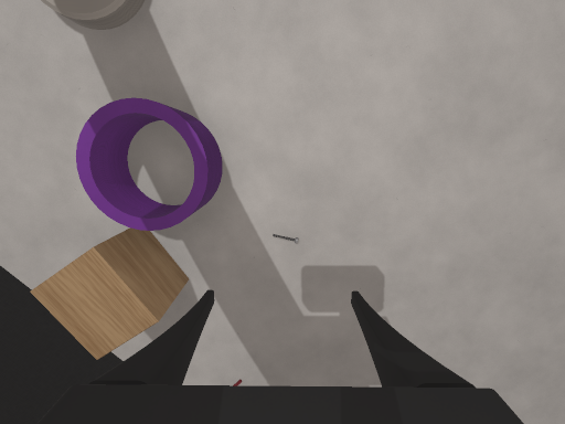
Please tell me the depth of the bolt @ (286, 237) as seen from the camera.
It's about 9.9 in away.

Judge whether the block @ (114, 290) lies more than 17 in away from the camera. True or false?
false

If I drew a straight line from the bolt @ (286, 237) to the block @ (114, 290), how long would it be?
Roughly 5.6 in in a straight line.

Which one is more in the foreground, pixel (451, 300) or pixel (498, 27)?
That's pixel (498, 27).

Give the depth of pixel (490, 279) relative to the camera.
The depth is 10.4 in.

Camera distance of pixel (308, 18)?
The camera is 8.3 in from pixel (308, 18).

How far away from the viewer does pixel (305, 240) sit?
The camera is 10.1 in from pixel (305, 240).

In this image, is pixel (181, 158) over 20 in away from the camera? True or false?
false

